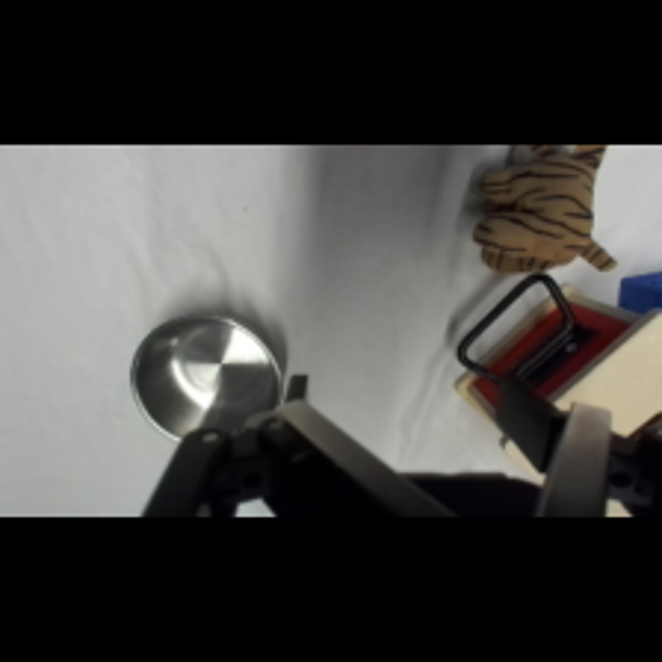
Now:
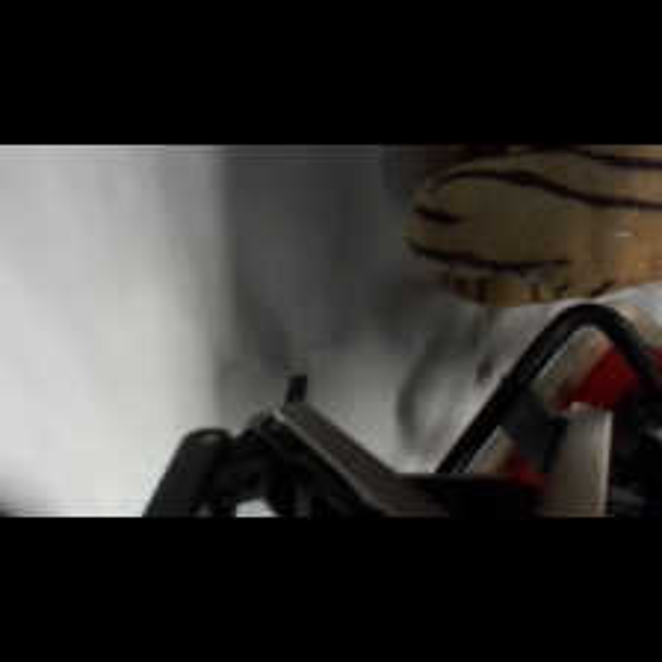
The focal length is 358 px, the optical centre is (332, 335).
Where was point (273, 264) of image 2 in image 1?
[402, 239]
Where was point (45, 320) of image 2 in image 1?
[305, 248]
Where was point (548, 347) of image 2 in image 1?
[514, 288]
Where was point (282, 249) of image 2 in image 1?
[407, 233]
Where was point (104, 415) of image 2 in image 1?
[315, 295]
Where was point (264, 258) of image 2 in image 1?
[399, 236]
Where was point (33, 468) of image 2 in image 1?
[279, 313]
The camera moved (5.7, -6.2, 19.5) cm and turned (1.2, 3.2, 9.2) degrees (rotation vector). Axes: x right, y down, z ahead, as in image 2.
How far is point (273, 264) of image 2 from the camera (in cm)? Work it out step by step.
In image 1: (402, 239)
Lens distortion: small
Without the rotation = (402, 239) rotated by (-1.2, -3.2, -9.2) degrees = (366, 239)
Parallax in x = 366 - 273 = 93 px
Pixels from centre = 366 - 332 = 34 px
Depth = (focal length · move right - pixels from centre · move ahead) / parallax = (358 · 5.7 - 34 · 19.5) / 93 = (2040.6 - 663) / 93 = 1377.6 / 93 = 14.8 cm
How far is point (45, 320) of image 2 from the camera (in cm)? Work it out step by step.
In image 1: (305, 248)
Lens distortion: small
Without the rotation = (305, 248) rotated by (-1.2, -3.2, -9.2) degrees = (272, 262)
Parallax in x = 272 - 45 = 227 px
Pixels from centre = 272 - 332 = -60 px
Depth = (focal length · move right - pixels from centre · move ahead) / parallax = (358 · 5.7 - (-60) · 19.5) / 227 = (2040.6 - (-1170)) / 227 = 3210.6 / 227 = 14.1 cm
